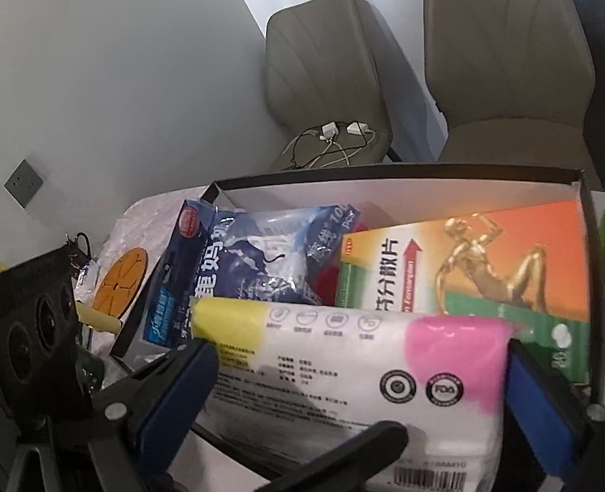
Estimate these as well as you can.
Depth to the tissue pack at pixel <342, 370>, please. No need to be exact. The depth is 100 mm.
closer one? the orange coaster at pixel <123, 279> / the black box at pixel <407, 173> The black box is closer.
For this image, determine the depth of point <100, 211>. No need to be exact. The camera is 782 mm from point <100, 211>.
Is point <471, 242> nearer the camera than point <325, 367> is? no
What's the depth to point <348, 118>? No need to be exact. 1058 mm from the camera.
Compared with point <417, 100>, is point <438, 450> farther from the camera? no
